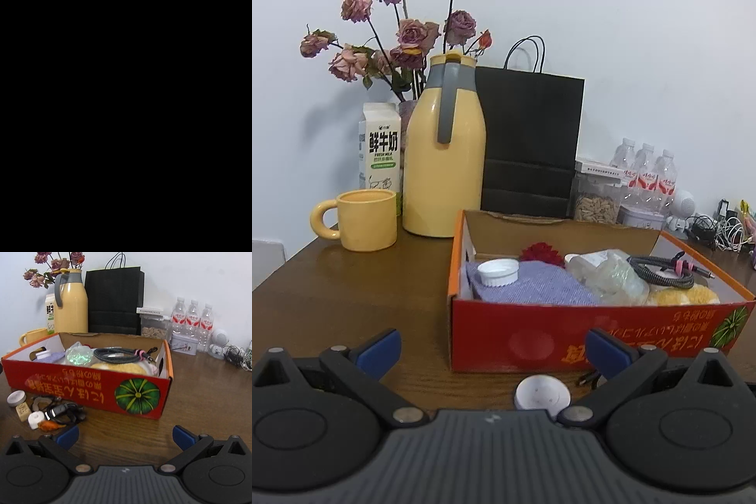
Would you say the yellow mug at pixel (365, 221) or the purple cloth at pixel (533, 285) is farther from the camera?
the yellow mug
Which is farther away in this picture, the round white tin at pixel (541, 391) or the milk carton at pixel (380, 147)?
the milk carton
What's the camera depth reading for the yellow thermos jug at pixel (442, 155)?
42.2 cm
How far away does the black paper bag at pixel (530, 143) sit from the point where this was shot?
56.4 cm
